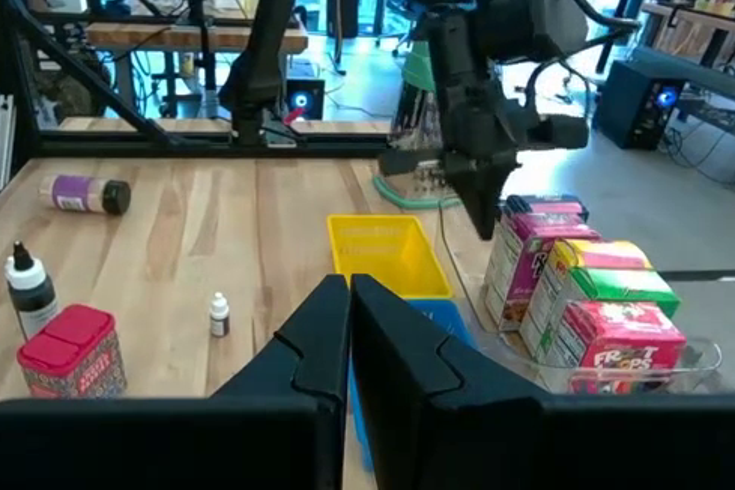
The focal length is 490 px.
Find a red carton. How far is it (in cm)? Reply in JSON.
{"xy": [71, 362], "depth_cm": 35.5}
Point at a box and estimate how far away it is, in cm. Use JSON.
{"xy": [529, 233], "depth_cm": 45.9}
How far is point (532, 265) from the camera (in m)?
0.473
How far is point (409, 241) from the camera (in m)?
0.593
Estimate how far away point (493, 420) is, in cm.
4.1
